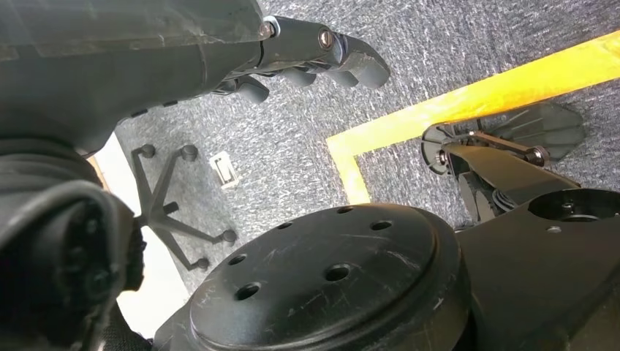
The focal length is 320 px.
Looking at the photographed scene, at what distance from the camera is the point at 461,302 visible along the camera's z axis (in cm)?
9.1

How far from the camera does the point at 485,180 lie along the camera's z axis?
260 mm

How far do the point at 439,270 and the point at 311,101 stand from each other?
492 mm

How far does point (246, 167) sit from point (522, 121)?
49.0 centimetres

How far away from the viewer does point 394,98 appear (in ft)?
1.601

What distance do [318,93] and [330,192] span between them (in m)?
0.180

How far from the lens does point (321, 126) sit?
1.840ft

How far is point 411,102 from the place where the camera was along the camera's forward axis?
477 mm

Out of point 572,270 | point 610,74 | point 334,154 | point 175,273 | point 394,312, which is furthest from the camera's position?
point 175,273

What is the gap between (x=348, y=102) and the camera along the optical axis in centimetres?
52.5

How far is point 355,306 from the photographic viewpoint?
0.278 ft

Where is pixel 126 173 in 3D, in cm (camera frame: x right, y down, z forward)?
(-50.1, -1.1, 85.8)

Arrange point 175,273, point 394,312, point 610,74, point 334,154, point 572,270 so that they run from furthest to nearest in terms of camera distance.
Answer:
point 175,273, point 334,154, point 610,74, point 572,270, point 394,312

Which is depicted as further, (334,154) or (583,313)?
(334,154)

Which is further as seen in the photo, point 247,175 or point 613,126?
point 247,175

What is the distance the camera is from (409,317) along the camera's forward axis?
0.081 meters

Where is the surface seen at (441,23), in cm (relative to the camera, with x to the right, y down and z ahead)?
(18.0, -21.1, 43.0)

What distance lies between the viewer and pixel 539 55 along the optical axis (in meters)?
0.390

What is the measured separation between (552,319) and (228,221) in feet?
2.261

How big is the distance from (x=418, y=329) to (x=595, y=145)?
456mm

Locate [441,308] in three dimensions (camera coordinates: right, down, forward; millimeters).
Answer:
(35, 35, 84)

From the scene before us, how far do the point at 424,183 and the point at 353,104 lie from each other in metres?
0.171
